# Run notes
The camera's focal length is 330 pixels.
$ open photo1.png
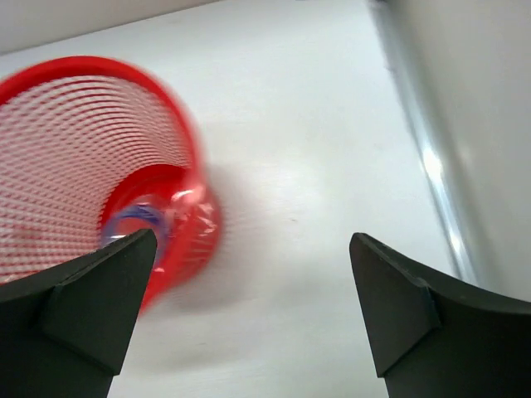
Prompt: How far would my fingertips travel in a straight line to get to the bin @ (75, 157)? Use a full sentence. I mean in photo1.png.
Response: The Euclidean distance from the gripper fingertips to the bin @ (75, 157) is 35.2 centimetres.

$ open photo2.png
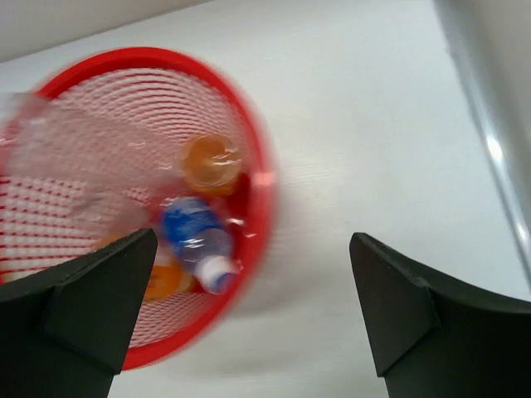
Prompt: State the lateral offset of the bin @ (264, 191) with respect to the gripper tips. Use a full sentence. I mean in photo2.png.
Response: To line the gripper up with the bin @ (264, 191), it needs to move 0.5 centimetres to the right.

